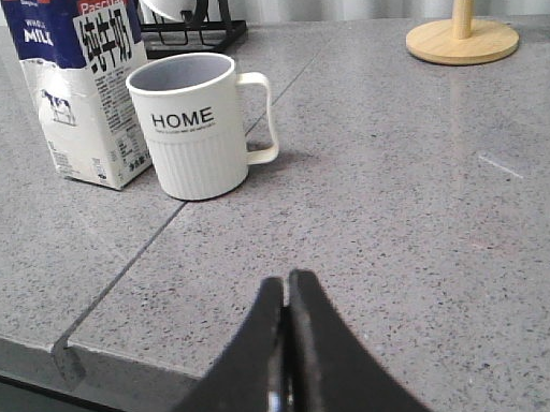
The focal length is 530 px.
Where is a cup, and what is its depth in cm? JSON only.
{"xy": [185, 98], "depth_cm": 37.3}
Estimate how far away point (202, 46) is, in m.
0.74
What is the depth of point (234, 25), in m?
0.80
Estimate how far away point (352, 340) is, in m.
0.09
